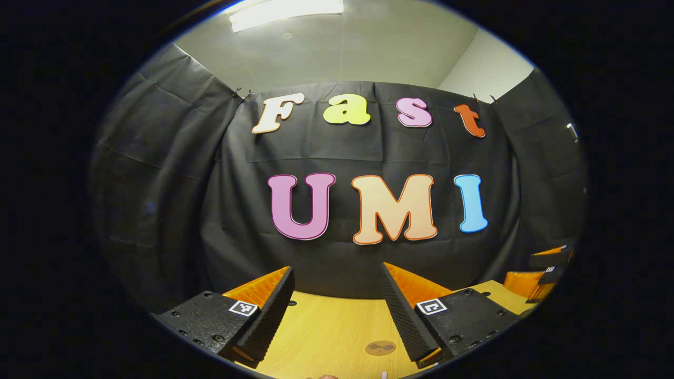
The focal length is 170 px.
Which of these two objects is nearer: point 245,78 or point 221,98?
point 221,98

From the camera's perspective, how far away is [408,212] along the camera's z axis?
46.3 centimetres

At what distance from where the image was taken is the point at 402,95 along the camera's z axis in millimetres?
525

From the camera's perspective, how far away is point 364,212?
474 millimetres

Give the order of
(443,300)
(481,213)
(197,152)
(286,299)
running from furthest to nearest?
(197,152) → (481,213) → (286,299) → (443,300)

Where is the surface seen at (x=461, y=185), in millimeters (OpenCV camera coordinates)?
(417, -32, 452)

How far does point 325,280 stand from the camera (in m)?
0.467

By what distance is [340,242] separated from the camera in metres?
0.478

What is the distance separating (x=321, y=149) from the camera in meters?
0.520

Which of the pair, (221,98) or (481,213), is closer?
(481,213)

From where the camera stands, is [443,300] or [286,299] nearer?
[443,300]

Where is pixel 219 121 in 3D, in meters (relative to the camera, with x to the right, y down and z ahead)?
(-0.596, -0.415, 0.627)

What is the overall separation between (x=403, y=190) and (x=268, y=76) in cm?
156.7

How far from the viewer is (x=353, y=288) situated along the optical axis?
1.512ft

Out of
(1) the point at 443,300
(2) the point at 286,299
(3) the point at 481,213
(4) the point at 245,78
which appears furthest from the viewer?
(4) the point at 245,78

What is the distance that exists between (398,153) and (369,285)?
1.582ft

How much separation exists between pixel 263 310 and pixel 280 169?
0.514 m

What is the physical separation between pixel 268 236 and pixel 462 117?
89.7 cm

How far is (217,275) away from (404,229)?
0.747 m

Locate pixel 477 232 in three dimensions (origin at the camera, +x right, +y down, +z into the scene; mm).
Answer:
(481, 151, 411)

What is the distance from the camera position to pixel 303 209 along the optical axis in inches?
19.21

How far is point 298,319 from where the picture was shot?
0.439 metres

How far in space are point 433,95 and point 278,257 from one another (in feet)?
3.029
